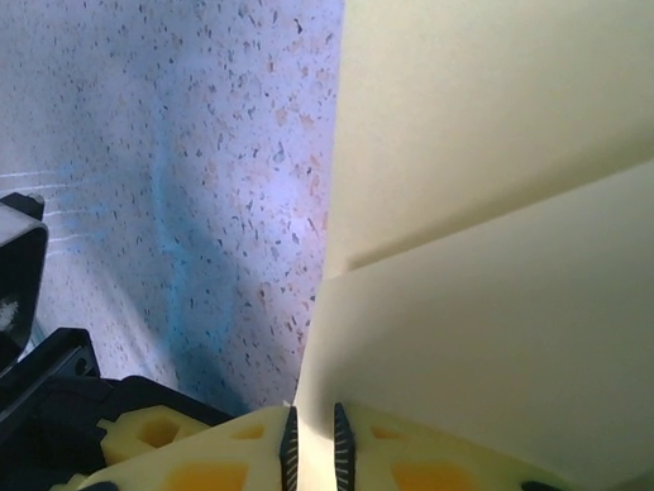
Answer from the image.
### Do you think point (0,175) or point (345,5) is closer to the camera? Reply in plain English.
Point (345,5) is nearer the lens.

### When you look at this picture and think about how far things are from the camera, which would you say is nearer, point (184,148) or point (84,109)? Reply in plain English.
Point (184,148) is nearer the lens.

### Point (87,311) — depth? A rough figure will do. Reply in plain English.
Point (87,311) sits about 29 cm away.

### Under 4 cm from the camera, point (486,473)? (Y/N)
N.

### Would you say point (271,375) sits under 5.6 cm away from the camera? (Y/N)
N.

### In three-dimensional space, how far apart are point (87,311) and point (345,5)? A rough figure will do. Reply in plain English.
Close to 27 cm.

